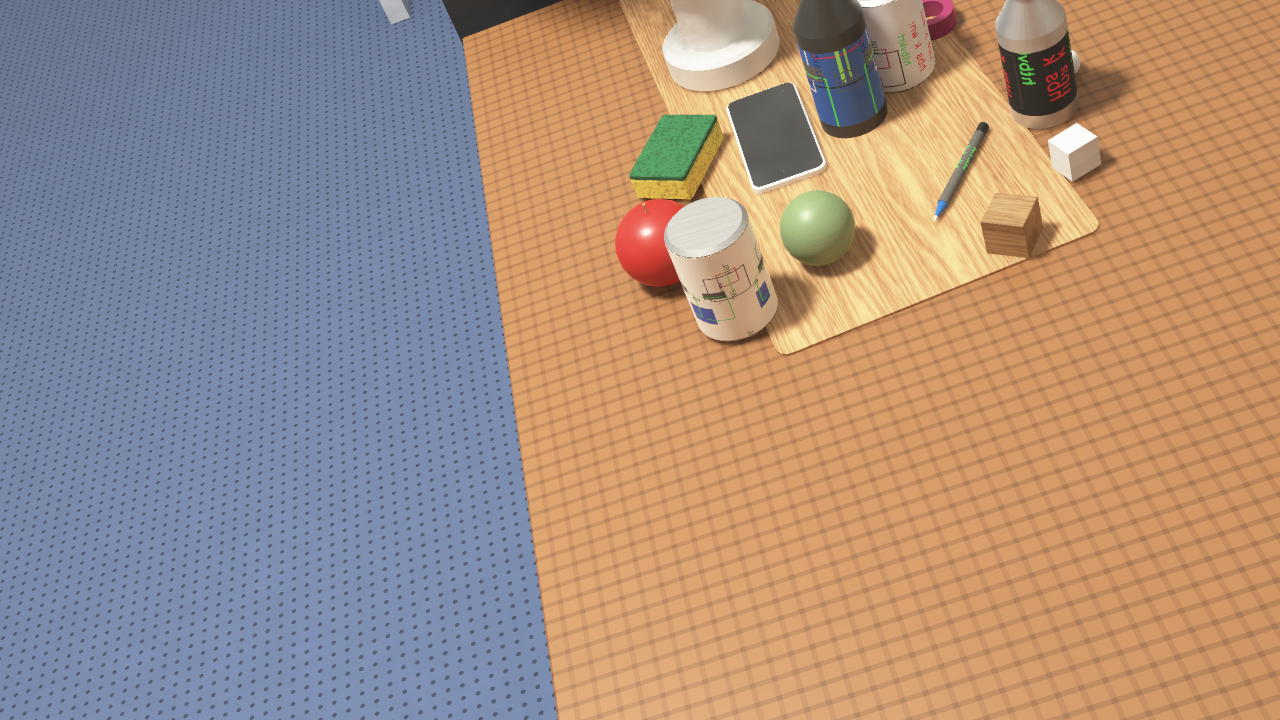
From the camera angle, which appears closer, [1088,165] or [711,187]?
[1088,165]

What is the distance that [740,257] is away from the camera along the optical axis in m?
1.304

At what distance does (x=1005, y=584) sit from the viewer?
1112mm

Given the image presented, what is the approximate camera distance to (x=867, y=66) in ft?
4.807

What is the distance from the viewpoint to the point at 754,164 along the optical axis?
1515 mm

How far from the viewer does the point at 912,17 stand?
148.1 cm

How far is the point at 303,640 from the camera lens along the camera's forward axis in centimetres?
247.3

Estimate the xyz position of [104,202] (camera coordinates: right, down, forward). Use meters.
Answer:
(-1.238, -0.364, 3.605)

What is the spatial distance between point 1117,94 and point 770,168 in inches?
12.86

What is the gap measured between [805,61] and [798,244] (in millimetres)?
210

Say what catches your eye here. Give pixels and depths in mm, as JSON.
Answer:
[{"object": "block", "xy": [1074, 152], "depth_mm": 1351}, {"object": "pen", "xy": [961, 168], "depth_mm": 1414}]

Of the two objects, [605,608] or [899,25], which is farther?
[899,25]

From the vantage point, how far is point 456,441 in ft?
8.792

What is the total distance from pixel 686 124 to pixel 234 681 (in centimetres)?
135.5

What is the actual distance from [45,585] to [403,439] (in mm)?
688

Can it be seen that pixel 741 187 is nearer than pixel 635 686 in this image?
No

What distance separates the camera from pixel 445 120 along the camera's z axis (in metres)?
3.393

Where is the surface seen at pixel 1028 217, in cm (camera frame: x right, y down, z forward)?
(32.5, -11.9, 130.6)
